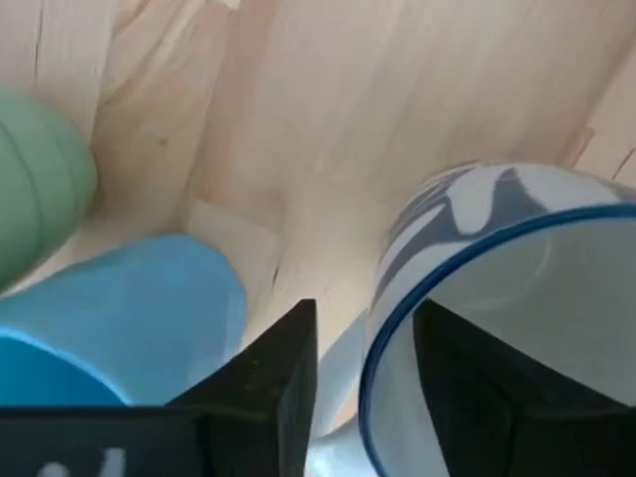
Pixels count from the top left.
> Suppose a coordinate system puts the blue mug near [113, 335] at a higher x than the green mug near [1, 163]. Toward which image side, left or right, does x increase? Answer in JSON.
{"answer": "right"}
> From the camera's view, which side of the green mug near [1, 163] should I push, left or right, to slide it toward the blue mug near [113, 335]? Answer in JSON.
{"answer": "left"}
